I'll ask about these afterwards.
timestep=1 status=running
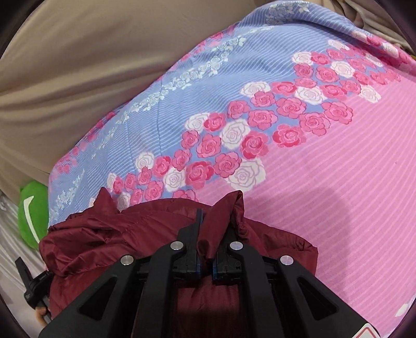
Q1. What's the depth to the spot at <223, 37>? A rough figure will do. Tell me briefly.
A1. It's 29 cm away.

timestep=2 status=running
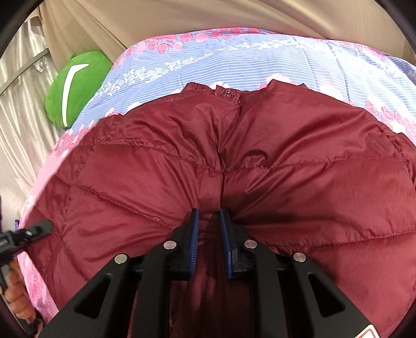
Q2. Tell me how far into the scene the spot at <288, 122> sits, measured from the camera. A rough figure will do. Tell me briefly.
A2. Estimated at 11 cm.

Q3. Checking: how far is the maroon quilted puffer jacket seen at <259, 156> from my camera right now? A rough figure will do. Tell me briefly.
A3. Roughly 12 cm.

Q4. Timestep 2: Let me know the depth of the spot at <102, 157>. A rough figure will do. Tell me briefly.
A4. It's about 13 cm away.

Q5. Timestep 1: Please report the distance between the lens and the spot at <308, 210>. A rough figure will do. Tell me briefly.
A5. Estimated at 11 cm.

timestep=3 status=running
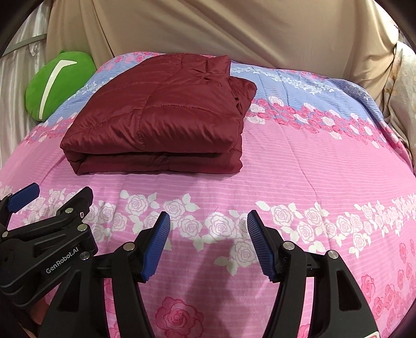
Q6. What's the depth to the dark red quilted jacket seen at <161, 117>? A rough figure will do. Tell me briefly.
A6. I'd estimate 14 cm.

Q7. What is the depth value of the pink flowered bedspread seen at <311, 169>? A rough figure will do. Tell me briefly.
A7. Estimated at 20 cm.

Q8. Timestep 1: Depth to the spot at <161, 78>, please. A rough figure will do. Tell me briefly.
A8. Close to 34 cm.

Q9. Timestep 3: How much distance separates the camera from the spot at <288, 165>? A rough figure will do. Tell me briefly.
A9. Looks like 21 cm.

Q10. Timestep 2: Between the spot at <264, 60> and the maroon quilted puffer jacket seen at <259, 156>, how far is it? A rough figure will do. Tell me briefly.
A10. Straight line: 22 cm.

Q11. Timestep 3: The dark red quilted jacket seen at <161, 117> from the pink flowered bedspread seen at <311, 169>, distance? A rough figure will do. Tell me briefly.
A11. About 21 cm apart.

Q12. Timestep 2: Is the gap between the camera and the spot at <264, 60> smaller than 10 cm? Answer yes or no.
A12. No.

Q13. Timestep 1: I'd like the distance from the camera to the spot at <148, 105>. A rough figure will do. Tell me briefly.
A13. Roughly 29 cm.

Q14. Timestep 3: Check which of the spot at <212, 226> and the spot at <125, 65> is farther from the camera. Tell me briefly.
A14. The spot at <125, 65> is further.

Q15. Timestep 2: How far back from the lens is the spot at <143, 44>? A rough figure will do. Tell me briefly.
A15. About 35 cm.

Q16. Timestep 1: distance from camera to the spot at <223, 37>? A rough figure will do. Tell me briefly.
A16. Looks like 29 cm.

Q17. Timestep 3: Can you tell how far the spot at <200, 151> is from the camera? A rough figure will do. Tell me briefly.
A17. Depth: 15 cm.

